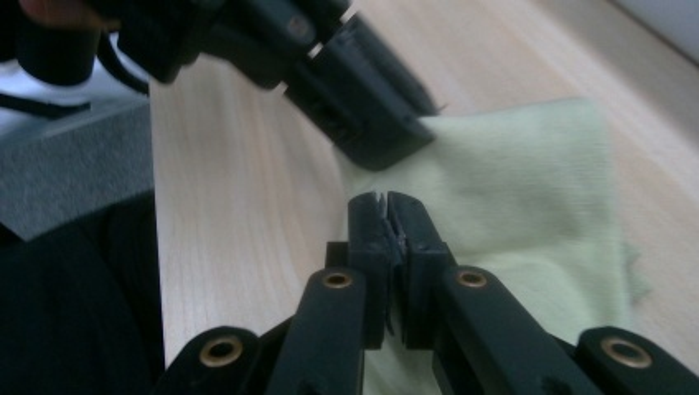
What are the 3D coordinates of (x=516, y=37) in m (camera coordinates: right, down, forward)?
(0.086, -0.083, 0.183)

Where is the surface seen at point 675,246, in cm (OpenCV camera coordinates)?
(11.0, 1.6, 12.0)

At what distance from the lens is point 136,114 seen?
0.918 m

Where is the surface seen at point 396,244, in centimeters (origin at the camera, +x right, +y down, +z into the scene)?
(1.0, 1.0, 7.8)

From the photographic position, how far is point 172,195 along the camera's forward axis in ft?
0.497

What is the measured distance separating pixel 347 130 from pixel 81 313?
0.719 feet

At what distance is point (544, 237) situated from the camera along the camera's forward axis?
94mm

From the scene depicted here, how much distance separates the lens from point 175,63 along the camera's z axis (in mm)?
83

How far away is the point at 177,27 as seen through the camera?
0.250 ft

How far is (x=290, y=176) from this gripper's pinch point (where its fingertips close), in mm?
53

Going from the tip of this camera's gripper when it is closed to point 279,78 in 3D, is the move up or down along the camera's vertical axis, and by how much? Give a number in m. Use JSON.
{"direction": "up", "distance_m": 0.037}

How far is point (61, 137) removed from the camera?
0.903 metres

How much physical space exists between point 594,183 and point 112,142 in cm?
102.1

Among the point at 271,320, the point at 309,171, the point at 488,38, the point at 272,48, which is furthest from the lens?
the point at 488,38

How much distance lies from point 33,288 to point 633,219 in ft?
1.046

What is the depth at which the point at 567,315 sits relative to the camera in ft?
0.282

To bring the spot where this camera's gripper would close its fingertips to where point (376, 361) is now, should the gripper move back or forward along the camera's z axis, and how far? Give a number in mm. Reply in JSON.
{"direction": "back", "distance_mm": 21}

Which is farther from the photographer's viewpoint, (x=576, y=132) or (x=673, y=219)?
(x=673, y=219)

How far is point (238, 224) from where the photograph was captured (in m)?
0.141

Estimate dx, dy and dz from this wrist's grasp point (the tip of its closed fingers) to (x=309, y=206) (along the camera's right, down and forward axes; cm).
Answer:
(-2.4, -0.3, 3.0)

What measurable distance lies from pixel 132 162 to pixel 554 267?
0.940 meters

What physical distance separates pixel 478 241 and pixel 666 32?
0.516 feet

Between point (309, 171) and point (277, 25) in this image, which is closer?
point (277, 25)

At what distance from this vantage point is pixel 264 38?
82 millimetres

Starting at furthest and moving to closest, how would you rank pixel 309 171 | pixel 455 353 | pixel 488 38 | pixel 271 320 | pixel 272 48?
1. pixel 488 38
2. pixel 309 171
3. pixel 271 320
4. pixel 272 48
5. pixel 455 353

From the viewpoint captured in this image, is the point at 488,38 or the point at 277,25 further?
the point at 488,38
